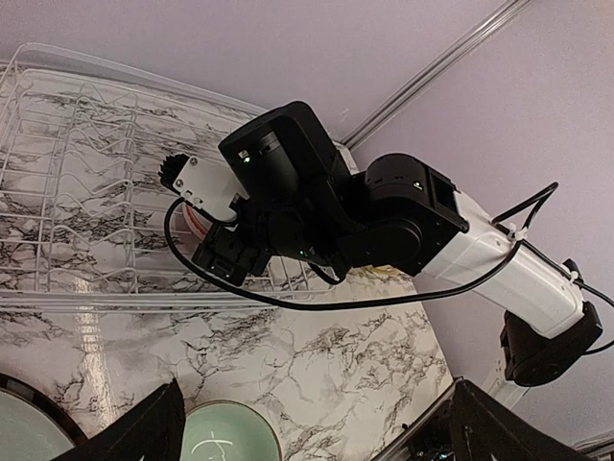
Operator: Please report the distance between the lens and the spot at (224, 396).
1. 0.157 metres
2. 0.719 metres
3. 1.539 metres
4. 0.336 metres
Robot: 4
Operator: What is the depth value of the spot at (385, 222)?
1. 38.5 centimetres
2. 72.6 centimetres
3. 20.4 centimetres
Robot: 3
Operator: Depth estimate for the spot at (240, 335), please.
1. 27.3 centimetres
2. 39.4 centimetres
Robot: 2
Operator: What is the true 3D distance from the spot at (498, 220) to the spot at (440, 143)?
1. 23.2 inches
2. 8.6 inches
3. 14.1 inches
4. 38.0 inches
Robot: 1
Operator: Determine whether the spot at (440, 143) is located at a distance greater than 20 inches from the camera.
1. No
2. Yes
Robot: 2
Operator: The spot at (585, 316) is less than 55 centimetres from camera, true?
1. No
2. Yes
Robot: 2
